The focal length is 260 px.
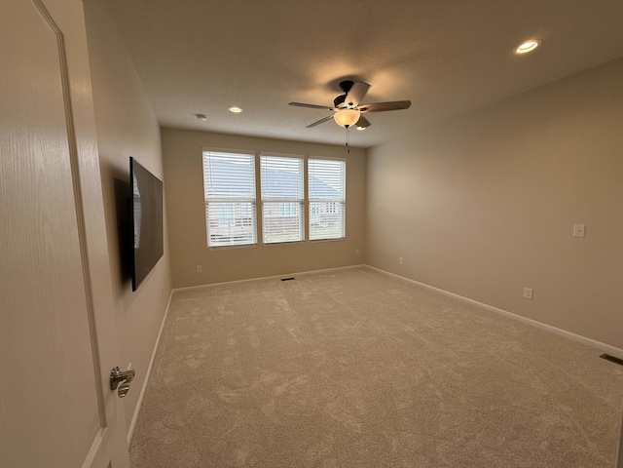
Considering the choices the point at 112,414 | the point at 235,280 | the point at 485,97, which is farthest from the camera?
the point at 235,280

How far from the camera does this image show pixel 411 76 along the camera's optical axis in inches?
97.0

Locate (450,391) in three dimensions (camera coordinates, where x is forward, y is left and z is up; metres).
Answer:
(1.92, -1.04, -1.18)

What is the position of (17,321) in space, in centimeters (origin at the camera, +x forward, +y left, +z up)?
(40, 46, -14)

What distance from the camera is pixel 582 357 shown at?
7.59 ft

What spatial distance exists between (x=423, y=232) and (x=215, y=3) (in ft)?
12.7

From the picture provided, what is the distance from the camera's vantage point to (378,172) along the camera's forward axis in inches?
204

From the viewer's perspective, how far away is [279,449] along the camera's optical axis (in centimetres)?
149

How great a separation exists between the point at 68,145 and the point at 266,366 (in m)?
2.16

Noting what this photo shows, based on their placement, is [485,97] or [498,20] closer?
[498,20]

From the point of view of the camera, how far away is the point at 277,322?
3.10 metres

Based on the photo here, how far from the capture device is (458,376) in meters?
2.08

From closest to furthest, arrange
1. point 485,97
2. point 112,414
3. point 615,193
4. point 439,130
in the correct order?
point 112,414
point 615,193
point 485,97
point 439,130

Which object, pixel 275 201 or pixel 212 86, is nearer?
pixel 212 86

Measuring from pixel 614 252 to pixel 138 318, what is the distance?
4.11m

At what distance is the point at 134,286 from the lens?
5.36 feet

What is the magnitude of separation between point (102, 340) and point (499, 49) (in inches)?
119

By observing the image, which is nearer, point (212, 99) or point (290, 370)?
point (290, 370)

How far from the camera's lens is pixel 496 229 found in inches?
127

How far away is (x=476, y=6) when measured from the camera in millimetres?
1616

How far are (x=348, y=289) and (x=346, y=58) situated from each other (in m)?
3.20

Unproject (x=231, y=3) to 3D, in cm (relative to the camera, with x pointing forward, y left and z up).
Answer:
(159, 50, 142)

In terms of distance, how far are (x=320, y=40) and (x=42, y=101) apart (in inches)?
77.1
